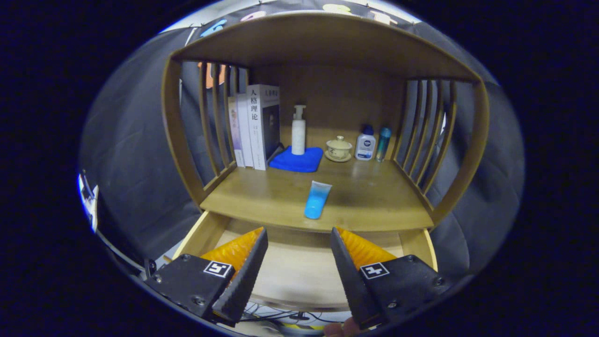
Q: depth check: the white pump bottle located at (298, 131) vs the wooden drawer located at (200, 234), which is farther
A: the white pump bottle
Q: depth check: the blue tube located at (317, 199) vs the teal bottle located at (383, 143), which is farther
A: the teal bottle
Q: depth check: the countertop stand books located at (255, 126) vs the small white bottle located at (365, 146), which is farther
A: the small white bottle
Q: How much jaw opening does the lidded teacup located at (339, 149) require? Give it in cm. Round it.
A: about 8 centimetres
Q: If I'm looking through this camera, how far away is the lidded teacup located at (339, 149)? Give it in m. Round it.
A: about 0.44 metres
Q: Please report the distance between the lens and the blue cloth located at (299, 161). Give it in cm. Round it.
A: about 44 centimetres
